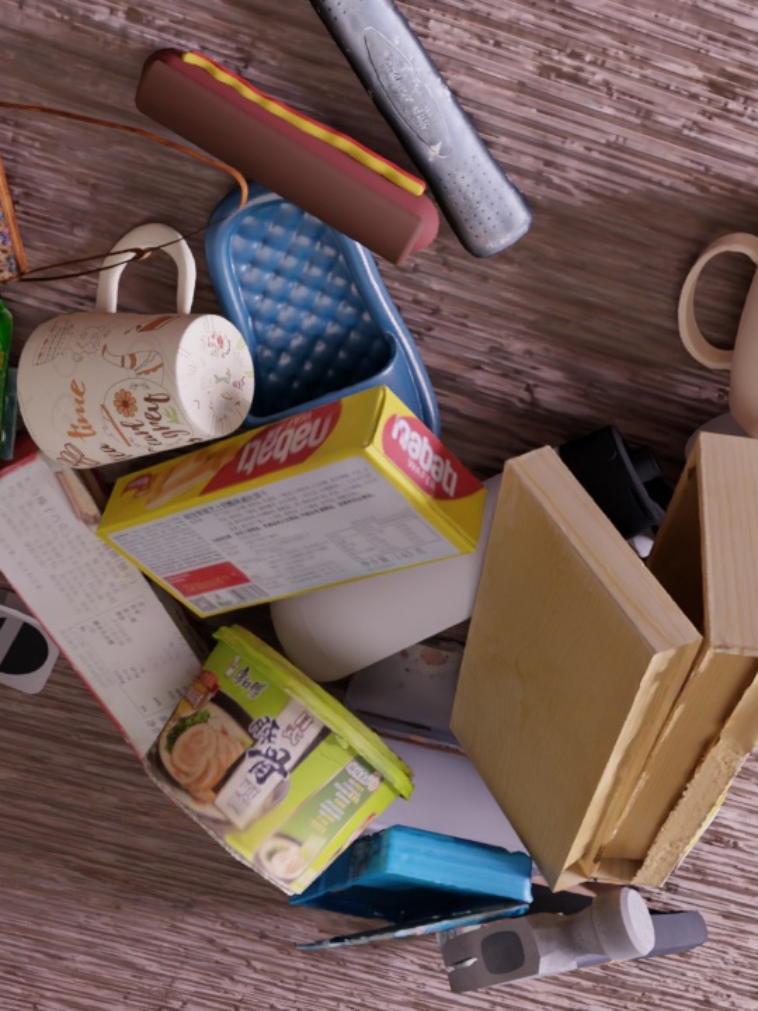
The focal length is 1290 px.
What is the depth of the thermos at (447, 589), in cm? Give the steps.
Opposite edges: (274, 632), (660, 474)
Real size across the line of sight ≈ 23.8 cm
Size in the image = √((660 − 274)² + (632 − 474)²) = 417 px
Depth = focal length × real size ÷ size in the image = 1290 × 23.8 ÷ 417 = 73.6 cm
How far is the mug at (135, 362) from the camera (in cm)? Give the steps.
Opposite edges: (36, 446), (237, 329)
Real size across the line of sight ≈ 11.7 cm
Size in the image = √((237 − 36)² + (446 − 329)²) = 233 px
Depth = focal length × real size ÷ size in the image = 1290 × 11.7 ÷ 233 = 64.8 cm
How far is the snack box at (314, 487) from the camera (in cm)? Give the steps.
Opposite edges: (110, 547), (458, 460)
Real size across the line of sight ≈ 18.8 cm
Size in the image = √((458 − 110)² + (547 − 460)²) = 359 px
Depth = focal length × real size ÷ size in the image = 1290 × 18.8 ÷ 359 = 67.6 cm
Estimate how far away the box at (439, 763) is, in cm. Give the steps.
Opposite edges: (444, 639), (512, 851)
Real size across the line of sight ≈ 14.4 cm
Size in the image = √((512 − 444)² + (851 − 639)²) = 223 px
Depth = focal length × real size ÷ size in the image = 1290 × 14.4 ÷ 223 = 83.3 cm
